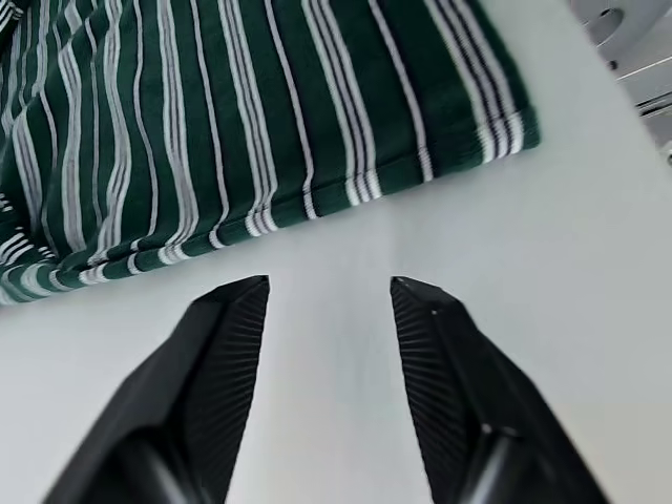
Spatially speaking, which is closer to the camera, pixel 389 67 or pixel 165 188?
pixel 389 67

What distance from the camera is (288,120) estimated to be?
0.154 meters

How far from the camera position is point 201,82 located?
0.605ft

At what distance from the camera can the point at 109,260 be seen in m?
0.191

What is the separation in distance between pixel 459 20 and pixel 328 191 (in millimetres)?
84

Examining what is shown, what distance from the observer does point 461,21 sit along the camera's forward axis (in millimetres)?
125

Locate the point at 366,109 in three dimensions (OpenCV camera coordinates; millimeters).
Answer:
(12, -69, 137)

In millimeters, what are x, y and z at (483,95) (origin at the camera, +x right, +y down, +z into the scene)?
(55, -66, 120)

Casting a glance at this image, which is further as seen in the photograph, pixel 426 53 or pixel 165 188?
pixel 165 188

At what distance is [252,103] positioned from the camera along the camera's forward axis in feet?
0.540

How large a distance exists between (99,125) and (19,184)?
0.093 meters

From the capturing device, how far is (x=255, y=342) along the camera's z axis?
3.35 inches

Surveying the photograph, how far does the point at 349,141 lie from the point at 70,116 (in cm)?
23.9

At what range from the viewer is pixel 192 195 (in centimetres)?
17.6

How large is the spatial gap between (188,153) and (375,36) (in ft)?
0.380

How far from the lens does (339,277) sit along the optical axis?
0.471ft

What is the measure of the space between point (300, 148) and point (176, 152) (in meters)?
0.084

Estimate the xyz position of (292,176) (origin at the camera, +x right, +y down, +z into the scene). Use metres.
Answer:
(-0.022, -0.044, 0.151)

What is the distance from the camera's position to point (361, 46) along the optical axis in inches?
5.48

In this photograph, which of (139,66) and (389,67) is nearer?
(389,67)

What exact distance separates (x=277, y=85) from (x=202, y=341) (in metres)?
0.143
